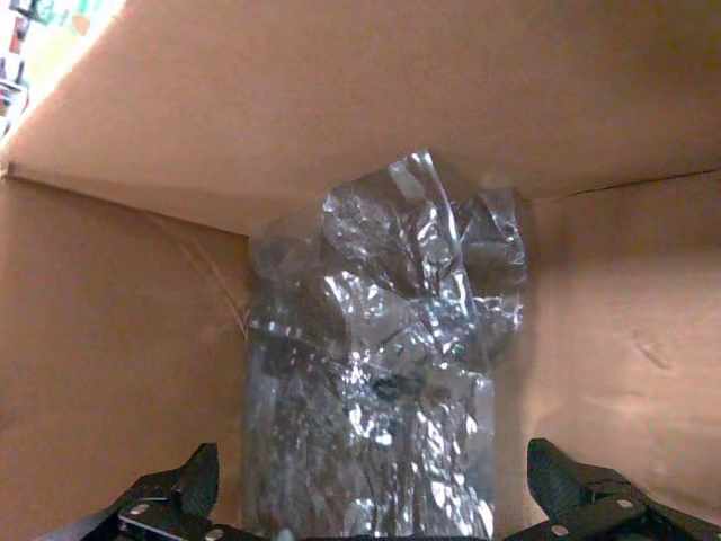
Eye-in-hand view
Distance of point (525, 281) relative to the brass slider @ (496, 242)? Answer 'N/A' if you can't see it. N/A
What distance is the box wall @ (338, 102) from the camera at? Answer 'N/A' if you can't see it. 125 mm.
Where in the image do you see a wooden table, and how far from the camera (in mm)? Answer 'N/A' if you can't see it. N/A
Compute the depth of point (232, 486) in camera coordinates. 254 mm.
